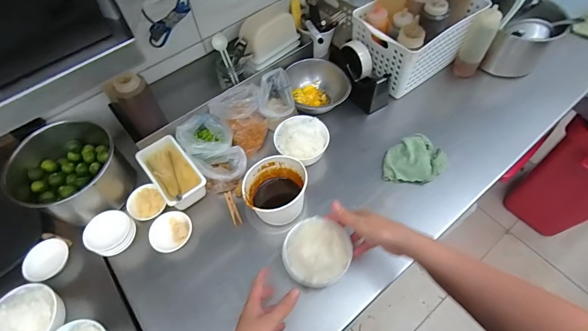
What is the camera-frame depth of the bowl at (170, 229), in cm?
57.8
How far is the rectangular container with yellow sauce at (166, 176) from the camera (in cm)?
60.4
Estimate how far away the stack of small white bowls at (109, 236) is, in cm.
56.5
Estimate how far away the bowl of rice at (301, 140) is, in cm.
65.2
